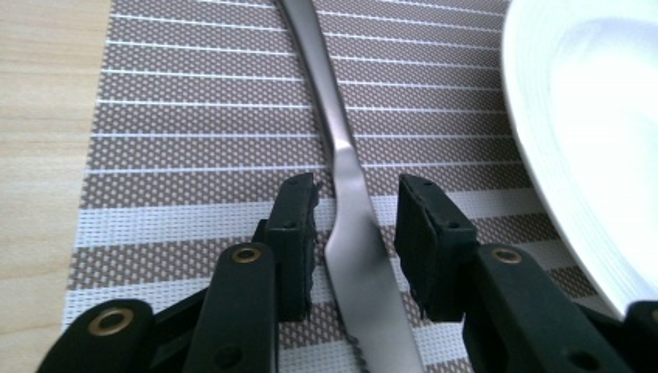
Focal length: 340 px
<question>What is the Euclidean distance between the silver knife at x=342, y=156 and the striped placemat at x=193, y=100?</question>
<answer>I get 5.7 centimetres.</answer>
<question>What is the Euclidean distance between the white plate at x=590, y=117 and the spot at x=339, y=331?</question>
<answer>I get 15.4 centimetres.</answer>
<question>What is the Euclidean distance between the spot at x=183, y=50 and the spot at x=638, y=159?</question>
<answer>I get 20.4 centimetres.</answer>
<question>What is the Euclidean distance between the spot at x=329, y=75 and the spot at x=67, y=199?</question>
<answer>I get 9.7 centimetres.</answer>
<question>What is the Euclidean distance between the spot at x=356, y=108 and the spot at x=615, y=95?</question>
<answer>I get 13.8 centimetres.</answer>
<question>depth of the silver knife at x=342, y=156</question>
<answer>11.3 centimetres, roughly.</answer>
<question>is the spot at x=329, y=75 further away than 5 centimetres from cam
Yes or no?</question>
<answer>yes</answer>
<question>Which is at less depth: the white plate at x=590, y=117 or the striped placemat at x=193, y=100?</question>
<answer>The striped placemat, it seems.</answer>
